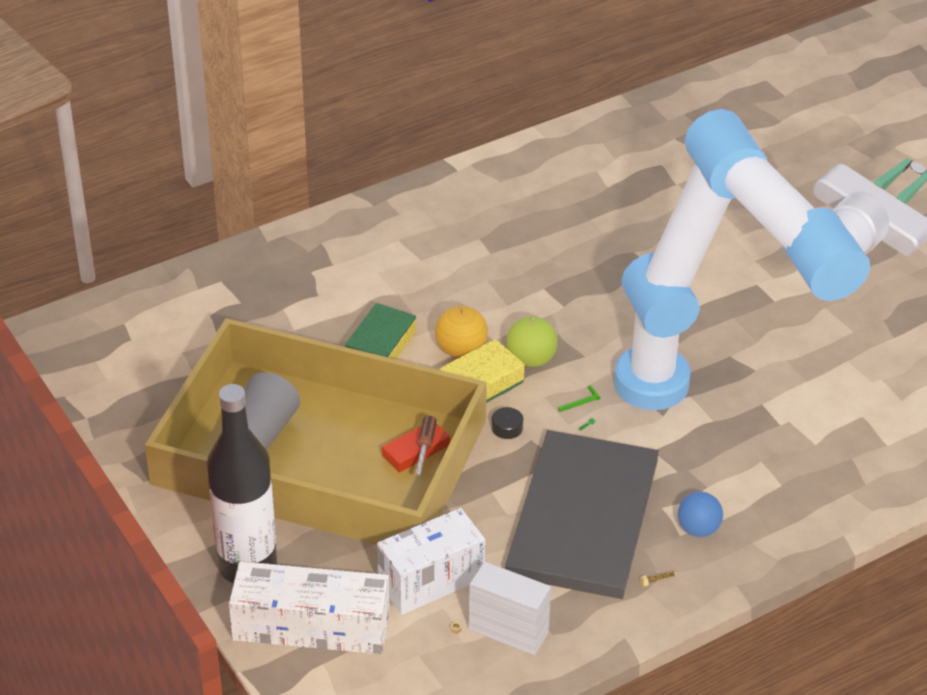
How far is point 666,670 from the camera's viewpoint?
3448 mm

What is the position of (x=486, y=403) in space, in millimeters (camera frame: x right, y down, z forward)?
(31, 75, 2845)

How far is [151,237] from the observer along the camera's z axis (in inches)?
166.96

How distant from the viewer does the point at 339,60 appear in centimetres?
469.8

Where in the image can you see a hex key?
[582,401]

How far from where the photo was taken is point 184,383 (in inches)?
110.66

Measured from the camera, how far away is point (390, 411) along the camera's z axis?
287.8cm

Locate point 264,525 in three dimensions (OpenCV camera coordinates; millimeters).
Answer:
(-246, 220, 2594)

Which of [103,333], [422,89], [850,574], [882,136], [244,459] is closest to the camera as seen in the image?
[244,459]

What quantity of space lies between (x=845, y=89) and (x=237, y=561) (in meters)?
1.40

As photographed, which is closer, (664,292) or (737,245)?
(664,292)

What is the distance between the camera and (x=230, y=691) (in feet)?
11.18

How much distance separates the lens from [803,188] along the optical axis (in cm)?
325.0

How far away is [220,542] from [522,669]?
1.332 ft

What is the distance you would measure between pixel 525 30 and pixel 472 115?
1.135ft

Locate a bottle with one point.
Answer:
(239,490)

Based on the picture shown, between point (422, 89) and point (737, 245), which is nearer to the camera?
point (737, 245)

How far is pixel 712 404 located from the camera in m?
2.90

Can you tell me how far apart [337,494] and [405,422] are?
230 mm
